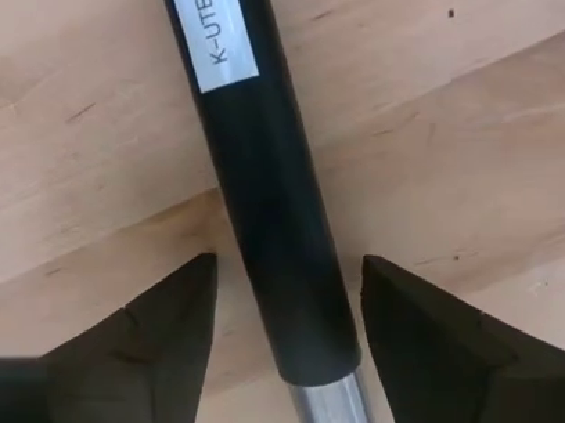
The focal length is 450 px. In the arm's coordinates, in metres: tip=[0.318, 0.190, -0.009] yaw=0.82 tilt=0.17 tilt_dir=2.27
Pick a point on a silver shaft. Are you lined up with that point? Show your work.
Silver shaft: at (333, 409)
Where the gripper would land: (297, 272)
Gap right in the picture ~ 0.007 m
Gap up in the picture ~ -0.026 m
Picture right, in the arm's axes = (cos(yaw), sin(yaw)) = (cos(0.82), sin(0.82)) = (0.682, 0.731)
Picture up, in the arm's axes = (-sin(yaw), cos(yaw)) = (-0.731, 0.682)
Move = gap right * picture right + gap up * picture up = 0.007 * (0.682, 0.731) + (-0.026) * (-0.731, 0.682) = (0.024, -0.013) m
Goal = tip + move = (0.318, 0.190) + (0.024, -0.013) = (0.342, 0.177) m
Length of the move = sqrt(0.024**2 + (-0.013)**2) = 0.027 m
Lined up (within 0.02 m)? 0.027 >= 0.02, so no
